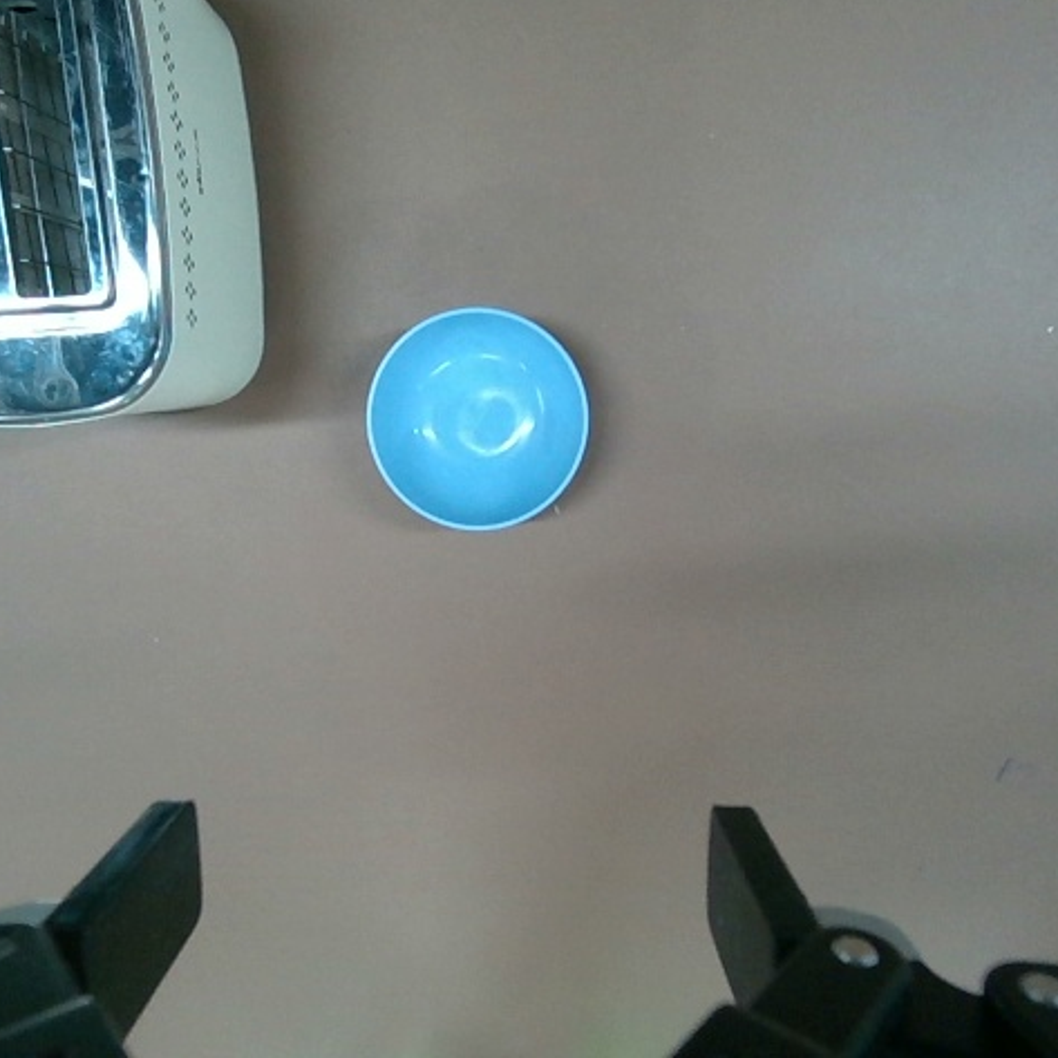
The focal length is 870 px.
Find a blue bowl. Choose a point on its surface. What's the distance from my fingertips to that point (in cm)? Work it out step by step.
Where the fingertips would meet: at (453, 858), depth: about 16.4 cm
Blue bowl: at (479, 410), depth: about 57.2 cm
Ahead = object depth - fingertip depth = 57.2 - 16.4 = 40.8 cm
Right of the fingertips: about -0.8 cm
Down from the fingertips: about -14.2 cm
Straight-line distance = sqrt(ahead^2 + right^2 + down^2) = sqrt(40.8^2 + (-0.8)^2 + (-14.2)^2) = 43.2 cm
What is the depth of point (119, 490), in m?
0.59
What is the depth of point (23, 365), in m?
0.40
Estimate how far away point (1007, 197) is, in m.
0.55
